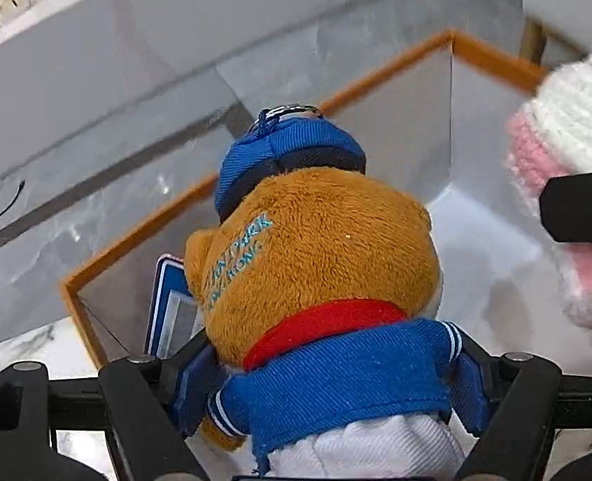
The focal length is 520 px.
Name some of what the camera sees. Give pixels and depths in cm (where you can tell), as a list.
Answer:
- blue card (171,309)
- orange-rimmed box (388,68): 22.4 cm
- brown plush bear (318,260): 11.9 cm

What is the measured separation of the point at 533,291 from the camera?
0.262 m

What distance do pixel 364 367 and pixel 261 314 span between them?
2.8 centimetres

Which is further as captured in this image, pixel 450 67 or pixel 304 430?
pixel 450 67

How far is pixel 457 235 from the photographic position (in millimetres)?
296

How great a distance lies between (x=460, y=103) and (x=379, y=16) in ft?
3.572

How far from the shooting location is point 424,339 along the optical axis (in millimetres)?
111

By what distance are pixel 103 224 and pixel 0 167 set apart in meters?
0.404

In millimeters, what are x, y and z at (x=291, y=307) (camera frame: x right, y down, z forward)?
(-1, 15, 117)

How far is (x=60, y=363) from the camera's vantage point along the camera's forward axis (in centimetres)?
29.9

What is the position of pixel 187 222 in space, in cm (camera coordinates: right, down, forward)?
(-4.2, -0.6, 20.0)

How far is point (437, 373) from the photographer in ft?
0.367

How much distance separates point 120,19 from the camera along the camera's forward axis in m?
1.042

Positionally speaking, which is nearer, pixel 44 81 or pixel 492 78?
pixel 492 78

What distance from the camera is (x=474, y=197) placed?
30.8 cm

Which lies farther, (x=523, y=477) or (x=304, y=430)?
(x=304, y=430)

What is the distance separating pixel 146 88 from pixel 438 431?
1.217 metres

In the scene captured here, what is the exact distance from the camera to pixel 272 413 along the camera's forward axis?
10.6 centimetres
